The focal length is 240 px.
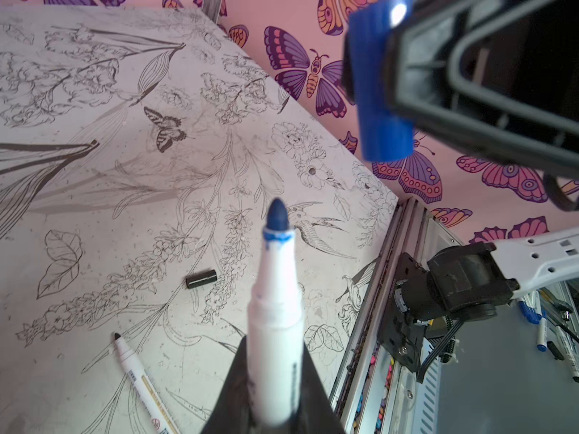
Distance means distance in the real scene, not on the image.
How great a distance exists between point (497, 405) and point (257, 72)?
2.529 ft

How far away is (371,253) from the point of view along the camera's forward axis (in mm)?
474

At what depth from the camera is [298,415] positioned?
2.47 inches

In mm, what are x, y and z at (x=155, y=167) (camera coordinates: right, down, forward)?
(-192, -66, 331)

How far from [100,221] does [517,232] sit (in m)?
0.808

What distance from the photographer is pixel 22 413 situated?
6.85 inches

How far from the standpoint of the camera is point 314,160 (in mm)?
531

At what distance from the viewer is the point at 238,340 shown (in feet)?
0.919

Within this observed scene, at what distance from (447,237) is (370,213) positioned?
0.252 meters

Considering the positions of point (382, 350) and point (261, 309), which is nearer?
point (261, 309)

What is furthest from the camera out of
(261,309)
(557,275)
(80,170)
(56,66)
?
(56,66)

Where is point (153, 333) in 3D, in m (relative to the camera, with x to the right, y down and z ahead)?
(-0.139, 0.111, 0.241)

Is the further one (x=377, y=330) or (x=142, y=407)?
(x=377, y=330)

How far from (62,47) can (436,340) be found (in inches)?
29.14

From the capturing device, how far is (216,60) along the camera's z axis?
542mm

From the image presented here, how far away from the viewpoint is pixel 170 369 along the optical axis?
23.5 centimetres

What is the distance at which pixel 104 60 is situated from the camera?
1.245 feet
